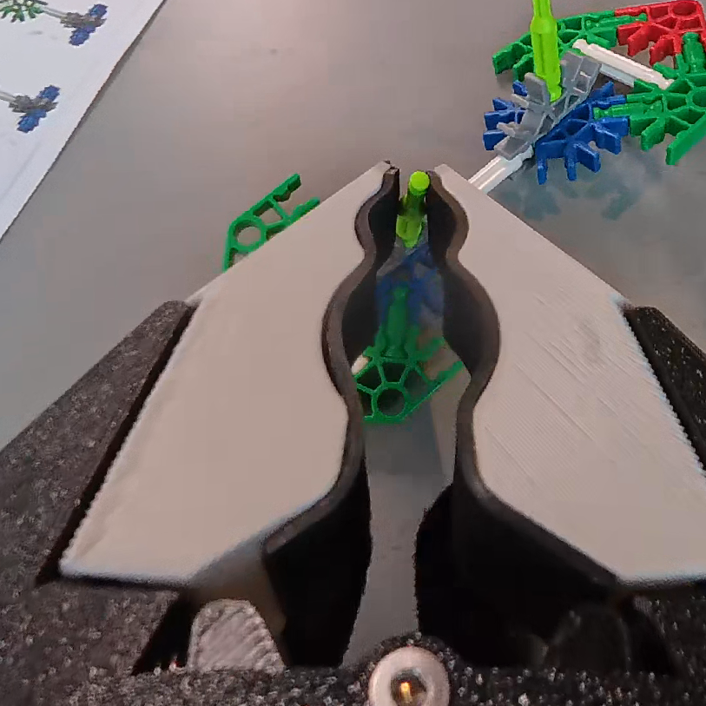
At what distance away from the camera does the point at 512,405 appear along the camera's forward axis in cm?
8.2

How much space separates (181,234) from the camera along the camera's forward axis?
18.6 centimetres

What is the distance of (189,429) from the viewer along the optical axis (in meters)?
0.08

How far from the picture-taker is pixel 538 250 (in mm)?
104

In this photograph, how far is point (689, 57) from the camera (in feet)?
0.56
